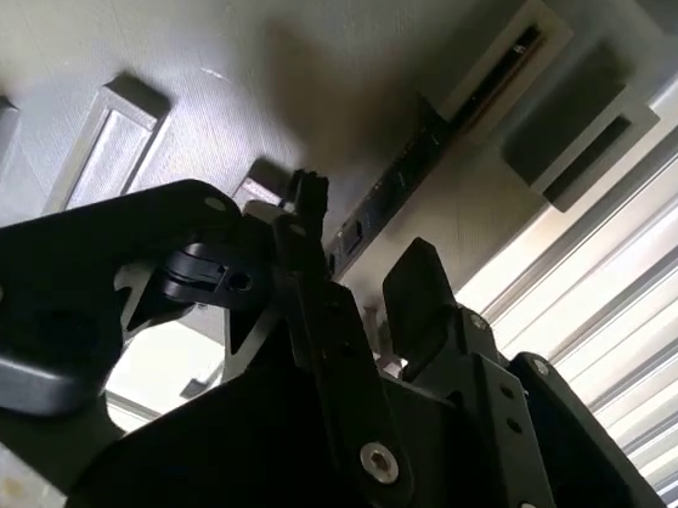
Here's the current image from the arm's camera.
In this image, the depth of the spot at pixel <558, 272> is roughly 19 cm.
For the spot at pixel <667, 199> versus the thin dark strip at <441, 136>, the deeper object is the spot at pixel <667, 199>.
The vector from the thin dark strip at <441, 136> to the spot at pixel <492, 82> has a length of 2 cm.
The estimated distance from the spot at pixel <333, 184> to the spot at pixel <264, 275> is 6 cm.
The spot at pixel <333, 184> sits 16 cm from the camera.
